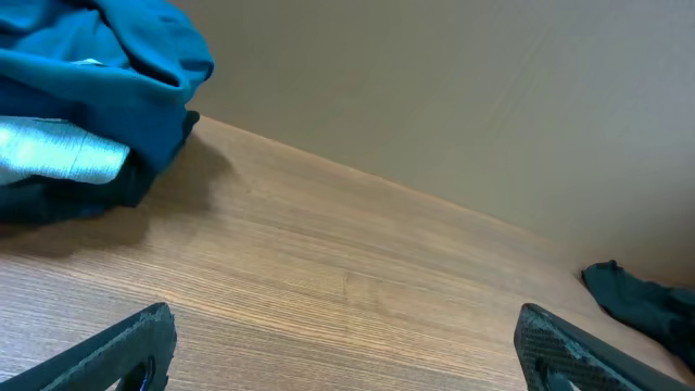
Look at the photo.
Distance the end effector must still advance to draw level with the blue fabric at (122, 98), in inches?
~8.7 in
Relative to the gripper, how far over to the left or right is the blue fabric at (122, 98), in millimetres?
left 185 mm
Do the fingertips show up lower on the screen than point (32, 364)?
no
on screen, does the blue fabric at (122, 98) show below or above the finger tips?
above
